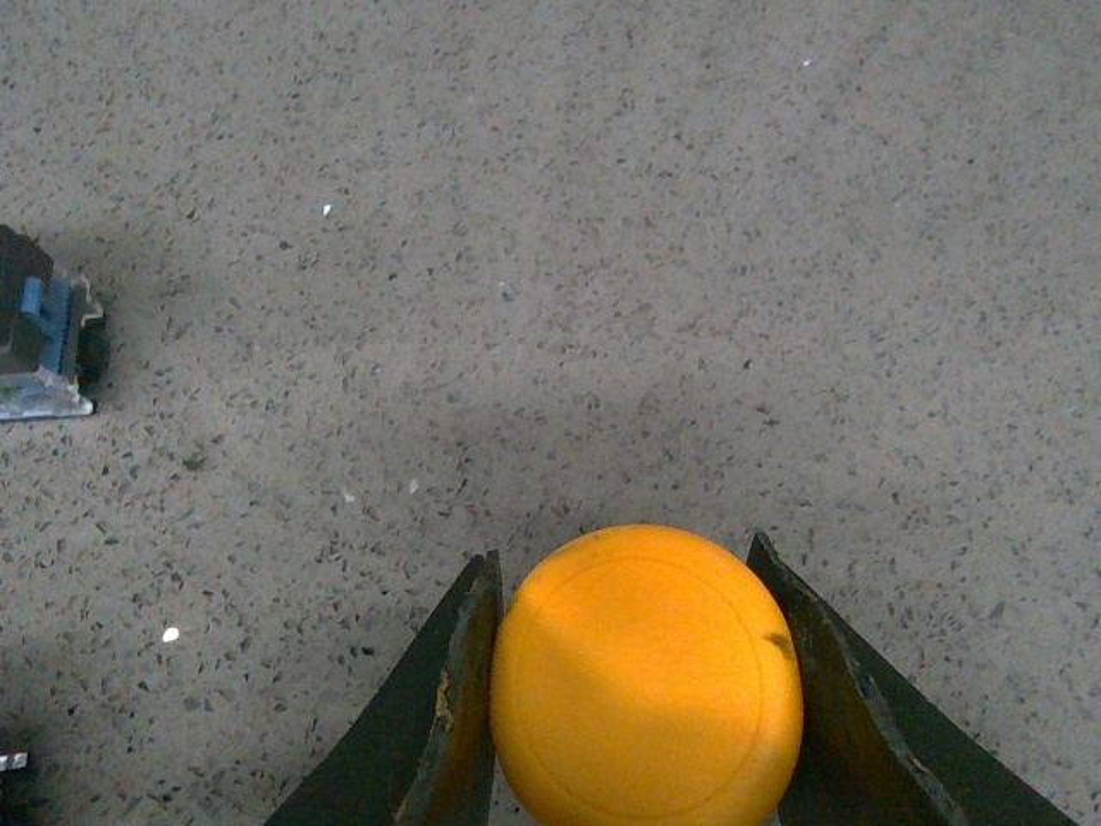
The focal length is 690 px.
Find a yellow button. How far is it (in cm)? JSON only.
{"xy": [647, 706], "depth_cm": 7.5}
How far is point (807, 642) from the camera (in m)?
0.078
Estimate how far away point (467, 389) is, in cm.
18.1
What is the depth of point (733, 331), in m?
0.198
